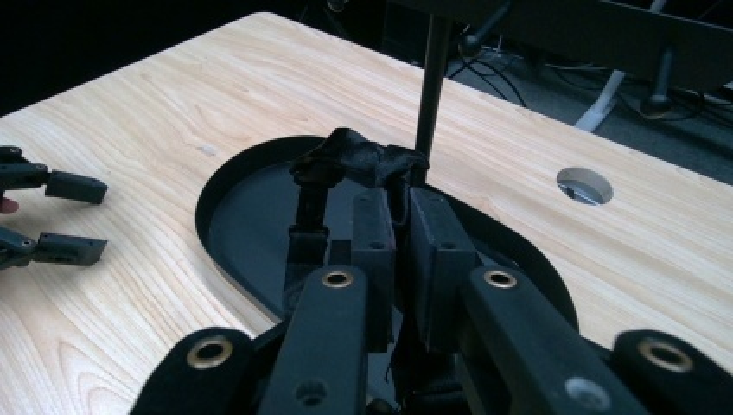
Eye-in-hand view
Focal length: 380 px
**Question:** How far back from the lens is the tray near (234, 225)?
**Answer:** About 314 mm

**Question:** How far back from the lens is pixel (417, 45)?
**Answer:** About 1502 mm

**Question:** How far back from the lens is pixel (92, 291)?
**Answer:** About 276 mm

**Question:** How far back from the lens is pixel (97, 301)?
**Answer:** About 271 mm

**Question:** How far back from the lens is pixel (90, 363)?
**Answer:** About 242 mm

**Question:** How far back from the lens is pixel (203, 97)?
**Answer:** About 445 mm

